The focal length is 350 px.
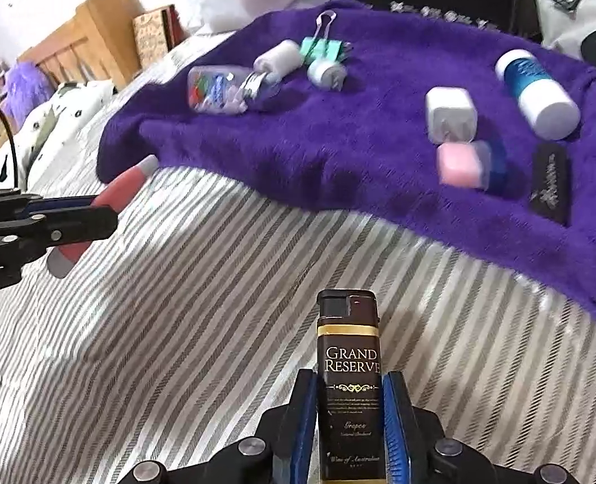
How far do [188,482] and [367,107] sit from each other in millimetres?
240

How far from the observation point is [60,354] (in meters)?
0.189

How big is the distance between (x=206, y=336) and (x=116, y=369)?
0.207 feet

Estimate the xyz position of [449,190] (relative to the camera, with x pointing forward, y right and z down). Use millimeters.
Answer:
(137, 63, -24)

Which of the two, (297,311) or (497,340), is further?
(297,311)

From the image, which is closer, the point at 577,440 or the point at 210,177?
the point at 577,440

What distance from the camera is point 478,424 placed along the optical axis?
11.4 centimetres

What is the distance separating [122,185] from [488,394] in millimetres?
214

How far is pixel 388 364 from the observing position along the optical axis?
0.456 feet

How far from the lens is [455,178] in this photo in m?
0.166

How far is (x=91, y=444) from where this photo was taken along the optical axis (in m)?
0.148

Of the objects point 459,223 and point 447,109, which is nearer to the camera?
point 459,223

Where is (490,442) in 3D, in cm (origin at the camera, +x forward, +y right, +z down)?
(10.8, 7.7, 8.1)

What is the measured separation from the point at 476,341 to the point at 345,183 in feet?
0.317

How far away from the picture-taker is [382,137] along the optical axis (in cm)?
21.2

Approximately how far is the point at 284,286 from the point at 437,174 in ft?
0.349

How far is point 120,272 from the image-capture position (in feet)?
0.693

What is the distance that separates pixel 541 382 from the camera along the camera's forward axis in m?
0.115

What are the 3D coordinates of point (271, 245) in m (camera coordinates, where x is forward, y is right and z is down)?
(0.191, -0.015, 0.002)

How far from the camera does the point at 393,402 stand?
0.297 ft

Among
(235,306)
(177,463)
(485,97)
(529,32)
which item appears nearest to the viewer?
(177,463)

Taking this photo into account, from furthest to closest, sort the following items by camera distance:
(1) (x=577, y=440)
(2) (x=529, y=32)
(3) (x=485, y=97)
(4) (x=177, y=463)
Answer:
1. (2) (x=529, y=32)
2. (3) (x=485, y=97)
3. (4) (x=177, y=463)
4. (1) (x=577, y=440)

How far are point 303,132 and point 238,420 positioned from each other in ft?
0.599
